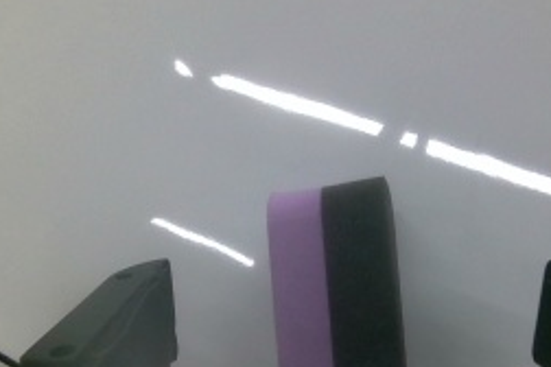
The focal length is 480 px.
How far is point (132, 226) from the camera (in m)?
0.17
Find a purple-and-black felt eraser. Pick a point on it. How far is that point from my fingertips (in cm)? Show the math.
Where the fingertips would meet: at (349, 291), depth ≈ 11.2 cm
Purple-and-black felt eraser: at (331, 223), depth ≈ 10.7 cm
Forward = object depth - fingertip depth = 10.7 - 11.2 = -0.5 cm
Right of the fingertips ≈ -0.4 cm
Down from the fingertips ≈ -1.6 cm
Total distance = √(forward² + right² + down²) = √((-0.5)² + (-0.4)² + (-1.6)²) = 1.7 cm
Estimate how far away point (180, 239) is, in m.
0.16
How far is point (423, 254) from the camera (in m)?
0.15
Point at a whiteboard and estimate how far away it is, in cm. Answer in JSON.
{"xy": [79, 123], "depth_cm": 17.6}
